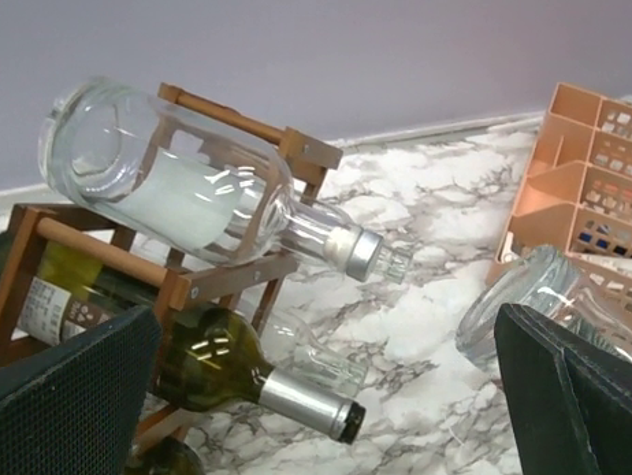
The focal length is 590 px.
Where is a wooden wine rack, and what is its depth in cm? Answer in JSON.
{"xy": [44, 222], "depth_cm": 37.4}
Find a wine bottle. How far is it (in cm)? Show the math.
Location: (145, 160)
Opposite edges: (199, 257), (252, 136)
Span in the image = √((252 - 199)² + (257 - 136)²) = 132 px
True span ≈ 8.8 cm
Depth = focal length · true span / span in the image = 590 · 8.8 / 132 = 39.3 cm
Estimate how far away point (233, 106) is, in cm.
72.7
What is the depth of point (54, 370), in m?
0.098
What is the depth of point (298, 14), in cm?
66.9
